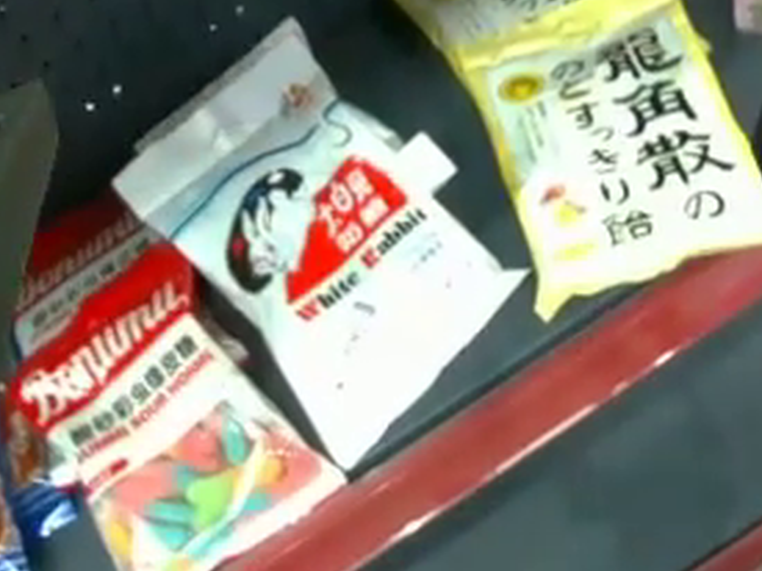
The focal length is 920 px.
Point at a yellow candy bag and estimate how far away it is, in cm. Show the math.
Location: (616, 139)
Opposite edges: (505, 176), (725, 102)
Apparent size = sqrt((725 - 505)^2 + (176 - 102)^2) = 232 px
Physical size ≈ 12.3 cm
Depth = focal length * physical size / apparent size = 920 * 12.3 / 232 = 48.8 cm
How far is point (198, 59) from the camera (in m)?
0.619
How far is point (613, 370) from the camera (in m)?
0.479
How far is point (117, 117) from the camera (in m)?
0.620
